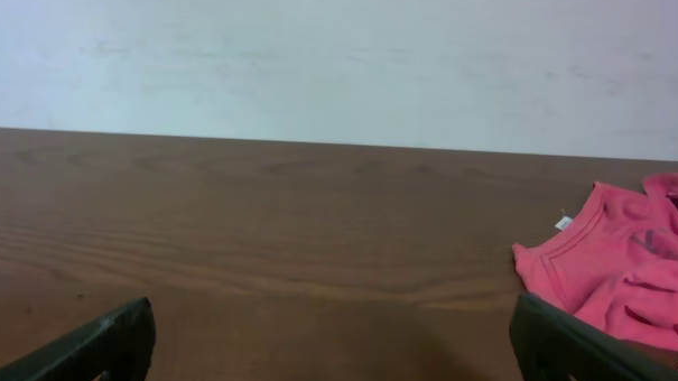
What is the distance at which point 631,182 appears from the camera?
528mm

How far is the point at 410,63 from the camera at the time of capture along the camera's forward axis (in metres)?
0.544

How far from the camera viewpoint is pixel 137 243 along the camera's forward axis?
1.215 feet

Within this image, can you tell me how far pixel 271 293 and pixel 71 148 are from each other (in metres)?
0.465

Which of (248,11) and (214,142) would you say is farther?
(214,142)

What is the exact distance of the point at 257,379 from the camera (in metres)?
0.252

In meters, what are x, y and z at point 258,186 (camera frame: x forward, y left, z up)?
(0.481, 0.107, 0.005)

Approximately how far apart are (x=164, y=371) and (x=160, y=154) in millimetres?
387

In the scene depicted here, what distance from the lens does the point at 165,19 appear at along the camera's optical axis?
1.749 feet

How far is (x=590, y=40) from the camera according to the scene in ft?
1.693

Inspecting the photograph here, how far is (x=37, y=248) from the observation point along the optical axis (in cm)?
35.7

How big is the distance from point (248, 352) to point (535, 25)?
54.6 cm

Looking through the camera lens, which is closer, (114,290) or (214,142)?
(114,290)

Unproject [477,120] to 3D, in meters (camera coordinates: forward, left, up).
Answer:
(0.582, -0.220, 0.111)

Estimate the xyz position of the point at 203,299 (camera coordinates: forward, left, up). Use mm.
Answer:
(311, 118, -95)

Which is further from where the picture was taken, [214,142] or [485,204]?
[214,142]

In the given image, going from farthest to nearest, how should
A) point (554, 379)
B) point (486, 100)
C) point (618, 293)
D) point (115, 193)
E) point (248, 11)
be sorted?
point (486, 100) > point (248, 11) > point (115, 193) > point (618, 293) > point (554, 379)

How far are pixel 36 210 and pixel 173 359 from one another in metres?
0.299

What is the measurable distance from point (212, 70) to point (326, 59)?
0.181 metres

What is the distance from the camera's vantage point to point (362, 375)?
0.258 m

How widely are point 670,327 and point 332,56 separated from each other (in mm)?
483

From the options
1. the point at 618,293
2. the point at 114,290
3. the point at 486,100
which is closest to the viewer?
the point at 618,293

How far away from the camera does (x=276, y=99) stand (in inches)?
22.94
